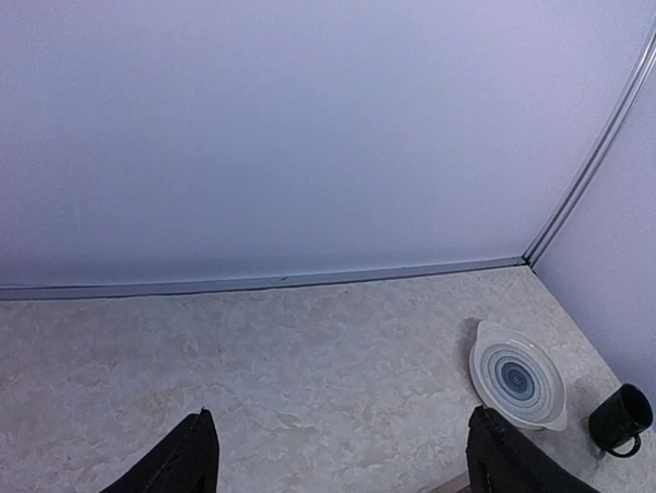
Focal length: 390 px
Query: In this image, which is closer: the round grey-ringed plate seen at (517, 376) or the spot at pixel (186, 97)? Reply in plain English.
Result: I'd say the spot at pixel (186, 97).
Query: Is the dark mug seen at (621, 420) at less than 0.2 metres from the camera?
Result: No.
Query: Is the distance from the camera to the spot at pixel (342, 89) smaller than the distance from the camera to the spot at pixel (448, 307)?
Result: Yes.
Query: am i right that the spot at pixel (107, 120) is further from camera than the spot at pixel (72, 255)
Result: No.
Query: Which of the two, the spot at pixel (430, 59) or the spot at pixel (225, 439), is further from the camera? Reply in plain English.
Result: The spot at pixel (430, 59) is the more distant one.
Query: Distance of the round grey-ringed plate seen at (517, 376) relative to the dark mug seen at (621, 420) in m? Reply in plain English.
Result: 0.195 metres
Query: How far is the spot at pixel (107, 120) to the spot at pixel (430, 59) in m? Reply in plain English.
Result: About 0.391 metres apart.
